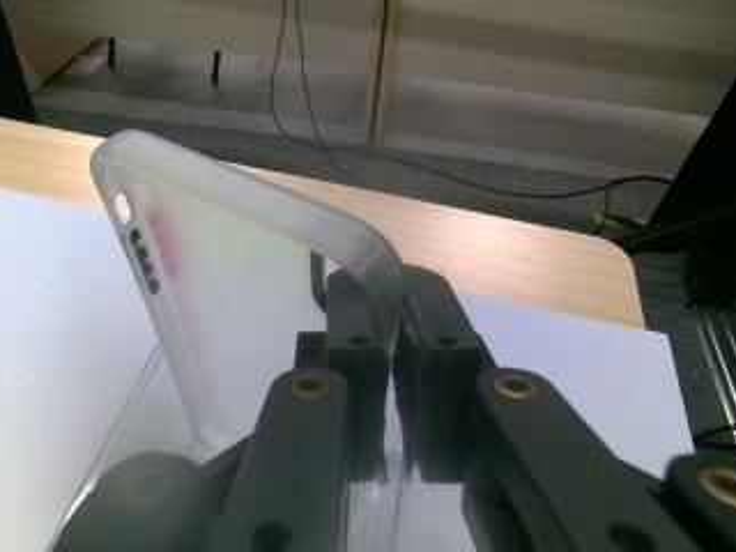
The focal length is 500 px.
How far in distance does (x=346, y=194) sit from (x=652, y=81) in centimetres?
124.3

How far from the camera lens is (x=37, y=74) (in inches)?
65.28

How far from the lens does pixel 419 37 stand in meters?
1.289

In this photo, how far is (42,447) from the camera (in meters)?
0.223

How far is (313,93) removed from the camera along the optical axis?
5.767ft

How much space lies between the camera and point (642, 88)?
1.321 meters

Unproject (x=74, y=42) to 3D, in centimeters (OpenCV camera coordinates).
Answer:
(-110.5, -88.0, 180.2)

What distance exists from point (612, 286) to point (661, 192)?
142.5 centimetres

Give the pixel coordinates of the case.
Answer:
[231, 286]

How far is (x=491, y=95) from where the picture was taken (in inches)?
72.13

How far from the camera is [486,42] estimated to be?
1.280 m

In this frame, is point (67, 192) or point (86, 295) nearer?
point (86, 295)

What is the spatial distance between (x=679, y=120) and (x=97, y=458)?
211.0cm

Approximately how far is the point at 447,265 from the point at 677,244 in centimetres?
108.7

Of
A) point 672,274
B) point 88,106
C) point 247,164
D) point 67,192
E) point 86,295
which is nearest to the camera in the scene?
point 86,295

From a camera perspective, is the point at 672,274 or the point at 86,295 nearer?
the point at 86,295

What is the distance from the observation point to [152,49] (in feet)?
6.197

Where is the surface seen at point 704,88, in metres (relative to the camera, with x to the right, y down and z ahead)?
(0.847, -0.473, 1.307)
